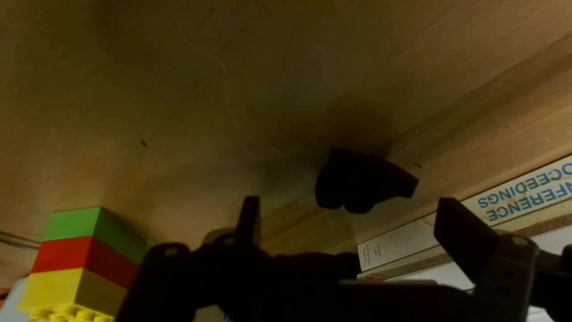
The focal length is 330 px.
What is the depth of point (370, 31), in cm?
11.5
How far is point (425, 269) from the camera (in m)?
0.236
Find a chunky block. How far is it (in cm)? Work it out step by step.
Position in the image: (82, 222)
Endpoints: (50, 219), (143, 241)
Span in the image = sqrt((143 - 50)**2 + (241 - 219)**2) = 96 px
True span ~ 6.0 cm
Distance from the camera = focal length * true span / span in the image = 330 * 6.0 / 96 = 20.6 cm
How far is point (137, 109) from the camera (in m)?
0.138
